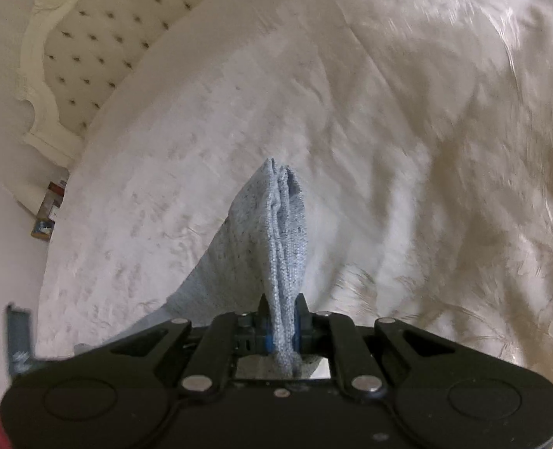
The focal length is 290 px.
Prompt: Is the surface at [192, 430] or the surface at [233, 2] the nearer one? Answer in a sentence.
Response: The surface at [192, 430] is closer.

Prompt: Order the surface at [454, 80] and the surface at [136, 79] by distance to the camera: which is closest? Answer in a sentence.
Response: It looks like the surface at [454, 80] is nearer.

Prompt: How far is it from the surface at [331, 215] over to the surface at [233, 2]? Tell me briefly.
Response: roughly 119.8 centimeters

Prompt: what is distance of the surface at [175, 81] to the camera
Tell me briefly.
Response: Around 84.2 centimeters.

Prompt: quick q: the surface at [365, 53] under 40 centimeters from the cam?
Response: Yep

